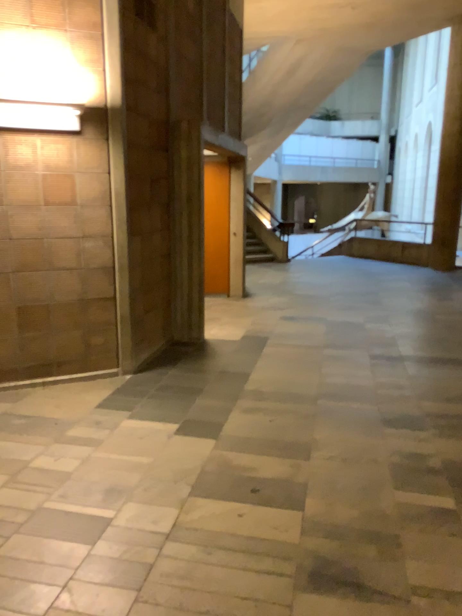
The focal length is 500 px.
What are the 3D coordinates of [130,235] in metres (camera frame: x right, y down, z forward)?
(-0.85, -0.56, 4.29)

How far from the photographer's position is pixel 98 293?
4207 millimetres

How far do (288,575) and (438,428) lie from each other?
183 cm

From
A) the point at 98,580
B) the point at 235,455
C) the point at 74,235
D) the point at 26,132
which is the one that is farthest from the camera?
the point at 74,235

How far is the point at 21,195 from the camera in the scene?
3795 millimetres

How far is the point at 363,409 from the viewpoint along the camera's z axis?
12.4ft

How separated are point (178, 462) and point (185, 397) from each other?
0.97 meters

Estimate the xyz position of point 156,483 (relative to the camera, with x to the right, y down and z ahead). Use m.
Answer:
(-0.40, 1.00, 2.75)

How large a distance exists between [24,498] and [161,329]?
2442 millimetres

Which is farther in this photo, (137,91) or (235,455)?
(137,91)

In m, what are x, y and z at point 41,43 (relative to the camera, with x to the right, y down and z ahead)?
(-1.37, -1.87, 3.65)

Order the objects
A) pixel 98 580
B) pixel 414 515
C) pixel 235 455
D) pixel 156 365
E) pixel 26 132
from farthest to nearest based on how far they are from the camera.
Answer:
1. pixel 156 365
2. pixel 26 132
3. pixel 235 455
4. pixel 414 515
5. pixel 98 580

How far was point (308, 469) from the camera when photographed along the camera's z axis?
291 cm

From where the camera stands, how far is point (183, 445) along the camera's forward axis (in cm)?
318

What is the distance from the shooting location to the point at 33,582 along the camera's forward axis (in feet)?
6.69

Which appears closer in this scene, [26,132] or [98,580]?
[98,580]

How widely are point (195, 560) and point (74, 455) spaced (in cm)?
119

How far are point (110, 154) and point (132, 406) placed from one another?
2.01m

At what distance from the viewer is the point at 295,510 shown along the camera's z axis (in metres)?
2.54

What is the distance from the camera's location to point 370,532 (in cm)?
238

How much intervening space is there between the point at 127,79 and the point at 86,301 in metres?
1.81

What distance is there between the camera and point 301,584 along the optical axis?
6.73 feet
